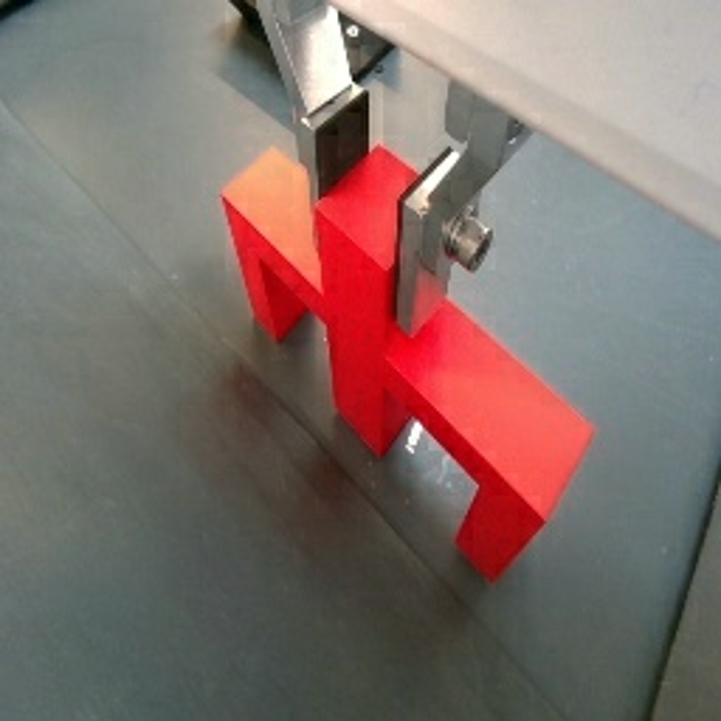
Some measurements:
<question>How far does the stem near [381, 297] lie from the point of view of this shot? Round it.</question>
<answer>0.14 metres.</answer>
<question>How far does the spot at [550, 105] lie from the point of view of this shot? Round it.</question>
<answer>0.07 metres.</answer>
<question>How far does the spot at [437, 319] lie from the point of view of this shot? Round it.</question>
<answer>0.16 metres.</answer>
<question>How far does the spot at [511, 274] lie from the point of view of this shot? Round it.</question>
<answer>0.26 metres.</answer>
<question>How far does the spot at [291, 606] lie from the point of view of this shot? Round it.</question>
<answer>0.19 metres.</answer>
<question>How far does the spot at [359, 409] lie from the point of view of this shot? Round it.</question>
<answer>0.20 metres.</answer>
